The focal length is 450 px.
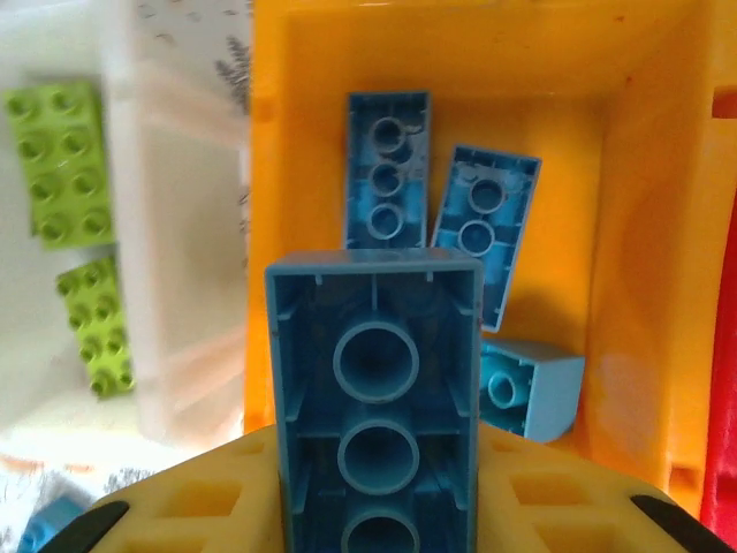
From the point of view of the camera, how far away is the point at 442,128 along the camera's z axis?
180 millimetres

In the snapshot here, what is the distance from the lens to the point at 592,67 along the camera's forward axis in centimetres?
13.9

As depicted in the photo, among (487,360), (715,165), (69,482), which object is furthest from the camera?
(69,482)

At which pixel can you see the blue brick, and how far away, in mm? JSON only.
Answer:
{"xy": [374, 403], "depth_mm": 71}

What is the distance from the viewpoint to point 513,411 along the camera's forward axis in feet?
0.56

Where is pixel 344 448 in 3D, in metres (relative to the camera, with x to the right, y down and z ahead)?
(-0.004, 0.027, 0.070)

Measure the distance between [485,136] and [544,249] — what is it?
0.05 meters

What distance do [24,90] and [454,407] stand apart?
7.89 inches

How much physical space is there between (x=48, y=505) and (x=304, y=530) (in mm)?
262

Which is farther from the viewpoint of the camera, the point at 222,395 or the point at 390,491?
the point at 222,395

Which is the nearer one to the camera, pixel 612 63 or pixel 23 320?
pixel 612 63

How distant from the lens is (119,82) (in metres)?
0.13

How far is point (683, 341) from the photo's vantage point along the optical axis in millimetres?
108

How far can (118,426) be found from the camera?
0.627 ft

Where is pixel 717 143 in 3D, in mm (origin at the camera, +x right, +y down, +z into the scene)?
(78, -30, 100)

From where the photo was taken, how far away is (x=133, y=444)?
0.18 m

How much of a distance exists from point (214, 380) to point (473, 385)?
12.3cm

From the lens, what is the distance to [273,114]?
0.392 feet
